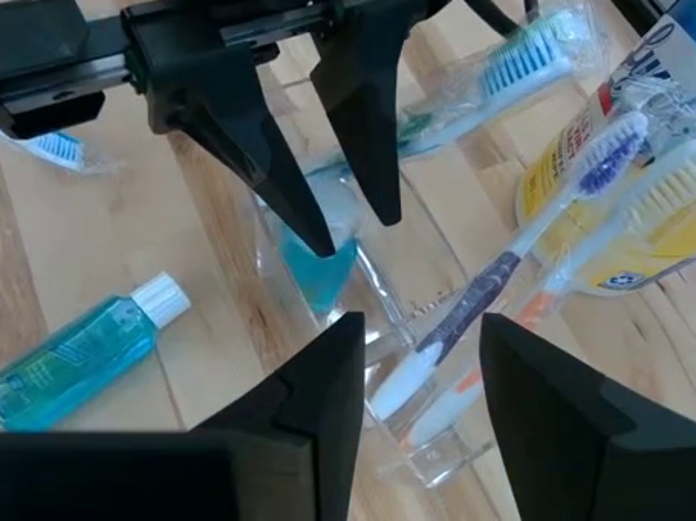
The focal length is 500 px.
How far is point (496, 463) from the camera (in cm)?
26.1
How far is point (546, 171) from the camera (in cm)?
29.8
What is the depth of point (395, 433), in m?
0.26
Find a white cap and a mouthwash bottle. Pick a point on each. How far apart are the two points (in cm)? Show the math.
White cap: pixel (159, 298), depth ~ 24.1 cm
Mouthwash bottle: pixel (37, 390), depth ~ 21.3 cm
Difference across the image ~ 5.5 cm
Depth difference = 24.1 - 21.3 = 2.8 cm
Distance = sqrt(difference across the image**2 + depth difference**2) = sqrt(5.5**2 + 2.8**2) = 6.2 cm
